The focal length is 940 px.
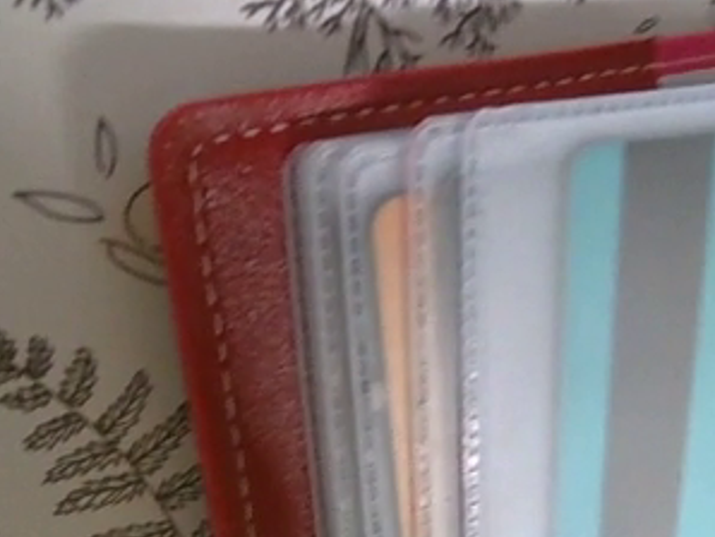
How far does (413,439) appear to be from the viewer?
3.88 inches

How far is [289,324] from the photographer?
0.093 metres

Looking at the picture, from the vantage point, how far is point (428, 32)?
0.100 metres

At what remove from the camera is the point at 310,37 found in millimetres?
95

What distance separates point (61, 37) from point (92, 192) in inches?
0.55

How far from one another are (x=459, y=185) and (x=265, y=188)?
0.061 ft

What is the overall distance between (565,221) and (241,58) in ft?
0.119

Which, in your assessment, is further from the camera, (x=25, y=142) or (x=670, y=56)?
(x=670, y=56)

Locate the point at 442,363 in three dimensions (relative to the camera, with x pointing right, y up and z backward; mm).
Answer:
(9, -10, -97)

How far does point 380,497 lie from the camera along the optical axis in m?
0.100

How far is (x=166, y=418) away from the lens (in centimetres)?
9.8

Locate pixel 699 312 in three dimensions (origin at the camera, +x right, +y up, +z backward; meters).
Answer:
(0.040, -0.005, -0.108)

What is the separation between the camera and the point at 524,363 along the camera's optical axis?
100mm

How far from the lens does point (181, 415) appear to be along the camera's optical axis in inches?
3.89

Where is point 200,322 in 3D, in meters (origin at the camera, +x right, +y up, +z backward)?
(-0.015, -0.005, -0.092)

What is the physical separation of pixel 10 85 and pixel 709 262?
0.076 meters

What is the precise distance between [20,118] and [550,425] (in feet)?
0.206

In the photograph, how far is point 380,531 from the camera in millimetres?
101

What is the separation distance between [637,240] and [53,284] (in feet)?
0.199
